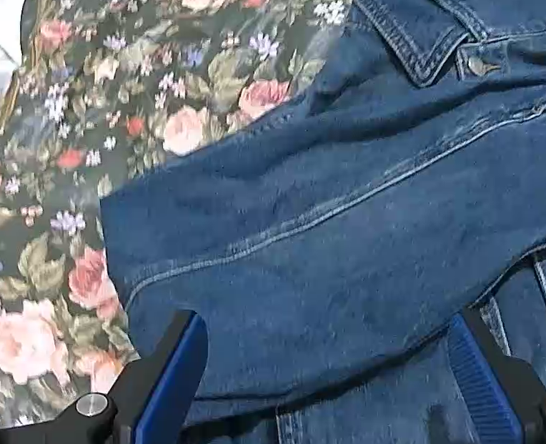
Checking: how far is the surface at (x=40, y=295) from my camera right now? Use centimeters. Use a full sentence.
The surface at (x=40, y=295) lies at roughly 26.6 centimeters from the camera.
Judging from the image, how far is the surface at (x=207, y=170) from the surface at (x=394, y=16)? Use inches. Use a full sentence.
The vector from the surface at (x=207, y=170) to the surface at (x=394, y=16) has a length of 6.5 inches.
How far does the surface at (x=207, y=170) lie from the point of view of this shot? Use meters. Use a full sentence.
The distance between the lens and the surface at (x=207, y=170) is 0.287 meters.
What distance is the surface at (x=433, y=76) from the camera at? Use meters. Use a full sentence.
The surface at (x=433, y=76) has a depth from the camera of 0.276 meters.
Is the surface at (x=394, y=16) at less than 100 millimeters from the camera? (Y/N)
N
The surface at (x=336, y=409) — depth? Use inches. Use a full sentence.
The distance between the lens and the surface at (x=336, y=409) is 7.9 inches.
